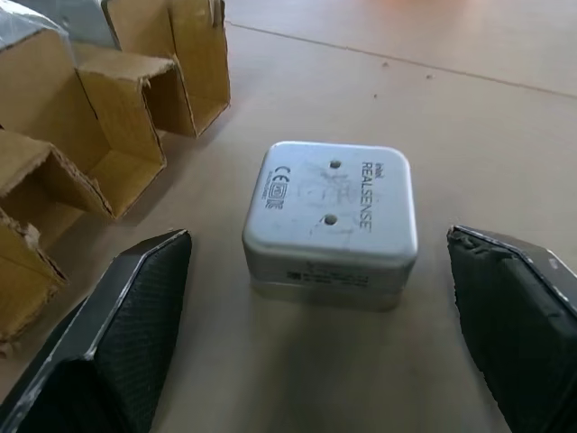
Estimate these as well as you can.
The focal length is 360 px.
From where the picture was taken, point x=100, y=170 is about 11.6 cm away.
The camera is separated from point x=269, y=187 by 9.2 cm.
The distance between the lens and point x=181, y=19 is 12.5 cm.
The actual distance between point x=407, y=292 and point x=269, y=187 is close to 4.7 cm.
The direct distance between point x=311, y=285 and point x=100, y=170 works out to 7.9 cm.
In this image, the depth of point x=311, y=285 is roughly 8.9 cm.
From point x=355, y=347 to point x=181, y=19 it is 12.1 cm.
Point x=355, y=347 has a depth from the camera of 8.8 cm.
